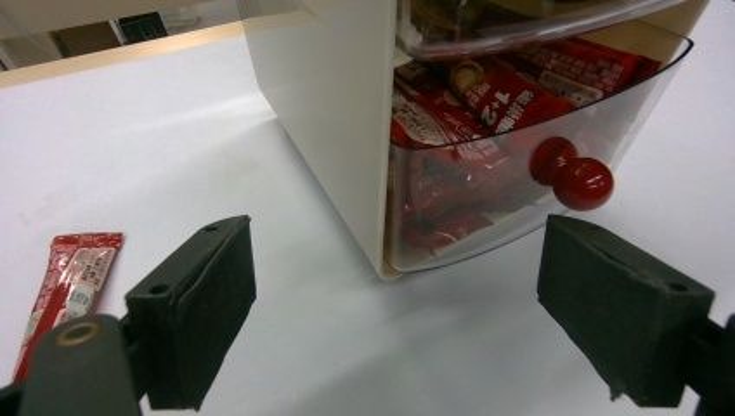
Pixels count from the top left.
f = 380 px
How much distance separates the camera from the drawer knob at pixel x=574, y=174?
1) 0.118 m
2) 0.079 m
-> 1
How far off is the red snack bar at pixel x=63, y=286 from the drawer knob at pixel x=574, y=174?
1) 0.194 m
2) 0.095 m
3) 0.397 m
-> 1
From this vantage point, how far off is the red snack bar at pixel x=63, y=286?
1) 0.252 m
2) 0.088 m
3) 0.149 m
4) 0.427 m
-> 3
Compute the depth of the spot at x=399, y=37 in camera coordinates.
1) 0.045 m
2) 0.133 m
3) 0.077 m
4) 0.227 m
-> 3
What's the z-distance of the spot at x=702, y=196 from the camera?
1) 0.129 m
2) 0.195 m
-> 2
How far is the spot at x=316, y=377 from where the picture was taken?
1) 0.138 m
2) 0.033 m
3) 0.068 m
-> 1
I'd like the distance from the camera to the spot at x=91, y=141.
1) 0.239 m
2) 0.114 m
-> 1
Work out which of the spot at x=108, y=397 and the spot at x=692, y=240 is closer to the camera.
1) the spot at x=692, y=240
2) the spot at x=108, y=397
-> 2
